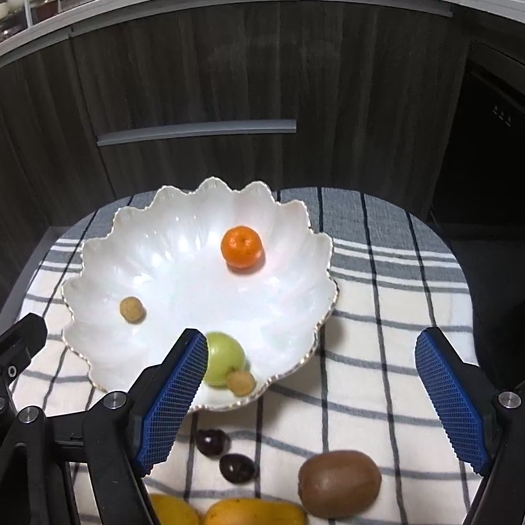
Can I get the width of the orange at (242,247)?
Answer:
about 4.7 cm
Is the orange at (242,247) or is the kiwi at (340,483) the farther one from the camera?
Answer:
the orange
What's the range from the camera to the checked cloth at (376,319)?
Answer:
about 34.7 cm
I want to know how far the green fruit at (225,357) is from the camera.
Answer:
about 26.7 cm
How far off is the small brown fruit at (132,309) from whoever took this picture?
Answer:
about 31.4 cm
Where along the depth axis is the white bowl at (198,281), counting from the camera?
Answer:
about 37.1 cm
